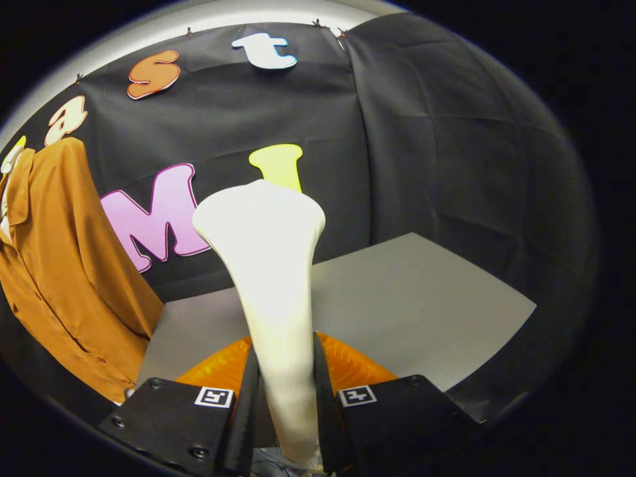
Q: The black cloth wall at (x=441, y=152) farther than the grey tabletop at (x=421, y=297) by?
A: 355 mm
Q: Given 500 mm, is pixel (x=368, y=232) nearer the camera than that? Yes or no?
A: no
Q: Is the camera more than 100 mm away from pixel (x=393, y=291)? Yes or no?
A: yes
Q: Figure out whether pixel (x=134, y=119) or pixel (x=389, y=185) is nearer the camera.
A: pixel (x=134, y=119)
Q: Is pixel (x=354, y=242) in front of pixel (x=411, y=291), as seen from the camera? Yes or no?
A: no
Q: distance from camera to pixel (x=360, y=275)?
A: 342 mm
